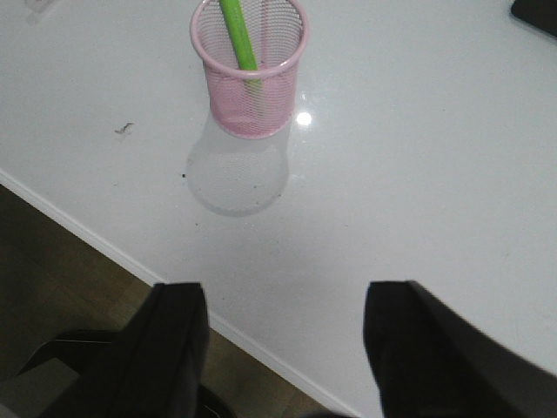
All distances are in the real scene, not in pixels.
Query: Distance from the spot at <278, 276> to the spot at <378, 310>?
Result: About 258 millimetres
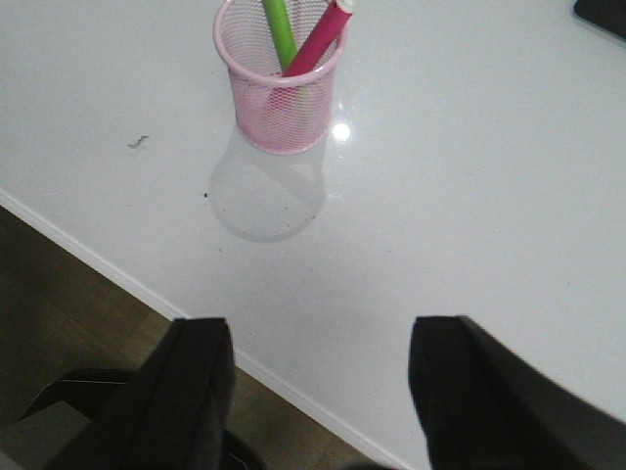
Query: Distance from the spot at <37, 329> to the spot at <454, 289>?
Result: About 1046 millimetres
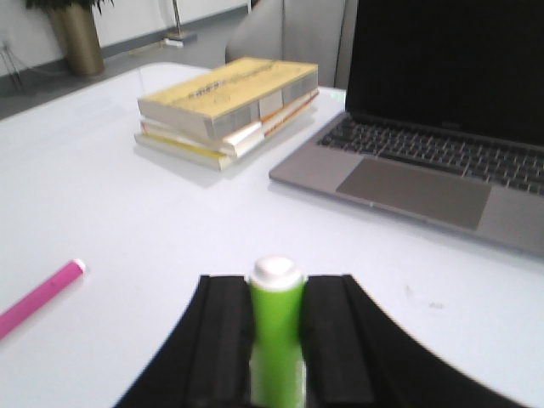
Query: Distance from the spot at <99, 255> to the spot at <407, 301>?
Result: About 271 millimetres
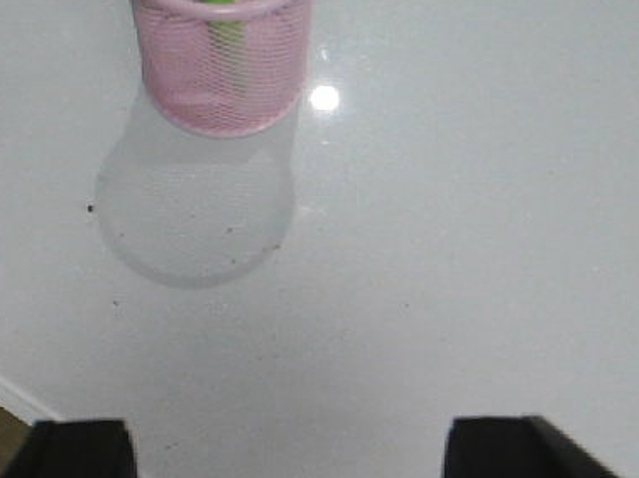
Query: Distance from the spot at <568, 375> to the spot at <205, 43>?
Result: About 210 millimetres
